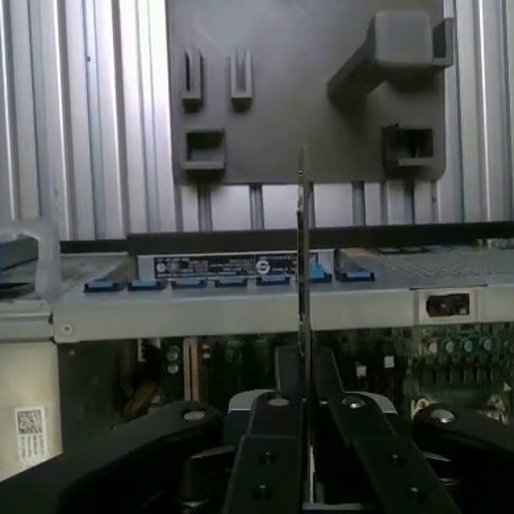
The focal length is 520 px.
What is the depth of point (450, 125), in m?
0.403
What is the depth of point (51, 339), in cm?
22.3
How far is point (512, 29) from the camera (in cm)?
40.5
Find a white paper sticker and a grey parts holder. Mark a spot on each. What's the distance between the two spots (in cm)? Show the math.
White paper sticker: at (30, 418), depth ≈ 22.4 cm
Grey parts holder: at (310, 33), depth ≈ 38.7 cm
Gap in the image plane ≈ 26.0 cm
Depth gap = 38.7 - 22.4 = 16.3 cm
Total distance = sqrt(gap in the image plane^2 + depth gap^2) = sqrt(26.0^2 + 16.3^2) = 30.7 cm
